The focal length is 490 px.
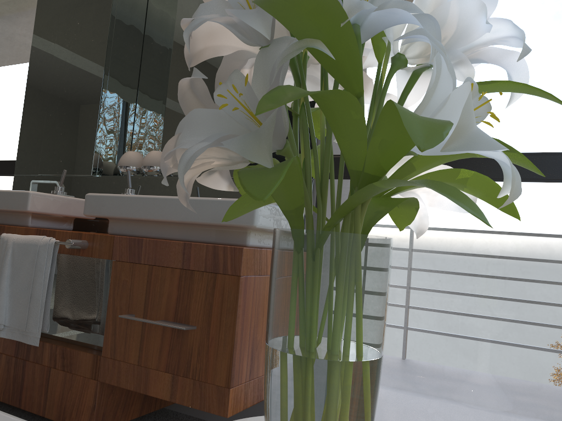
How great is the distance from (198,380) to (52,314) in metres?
0.73

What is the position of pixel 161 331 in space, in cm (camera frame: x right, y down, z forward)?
(-37, 39, 151)

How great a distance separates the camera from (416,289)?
6954 mm

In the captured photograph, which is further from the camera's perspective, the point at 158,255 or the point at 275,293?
the point at 158,255

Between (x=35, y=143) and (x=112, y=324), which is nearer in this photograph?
(x=112, y=324)

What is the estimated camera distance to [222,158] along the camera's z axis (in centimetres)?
60

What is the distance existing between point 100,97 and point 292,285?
2.18 m

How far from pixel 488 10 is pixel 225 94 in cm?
31

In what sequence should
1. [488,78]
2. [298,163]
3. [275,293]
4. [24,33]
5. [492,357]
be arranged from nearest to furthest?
[298,163] → [275,293] → [492,357] → [488,78] → [24,33]

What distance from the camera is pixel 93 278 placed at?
1735 mm

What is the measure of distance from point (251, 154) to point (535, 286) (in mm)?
3847

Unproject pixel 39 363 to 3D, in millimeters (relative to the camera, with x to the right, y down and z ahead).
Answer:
(-862, 565, 1739)

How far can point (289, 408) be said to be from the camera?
0.51 m

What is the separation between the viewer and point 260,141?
441mm

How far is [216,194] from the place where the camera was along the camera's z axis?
204 centimetres

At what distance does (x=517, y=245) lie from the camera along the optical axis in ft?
12.2

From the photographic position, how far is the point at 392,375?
6.47 m

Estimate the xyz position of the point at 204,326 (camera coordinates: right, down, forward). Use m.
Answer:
(-0.22, 0.36, 1.44)

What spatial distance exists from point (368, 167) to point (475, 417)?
6.25 meters

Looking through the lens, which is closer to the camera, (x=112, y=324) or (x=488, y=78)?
(x=112, y=324)

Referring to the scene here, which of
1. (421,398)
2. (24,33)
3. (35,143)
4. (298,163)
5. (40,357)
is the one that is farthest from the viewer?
(24,33)

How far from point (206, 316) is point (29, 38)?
26.0 ft

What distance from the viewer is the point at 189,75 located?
8.08ft
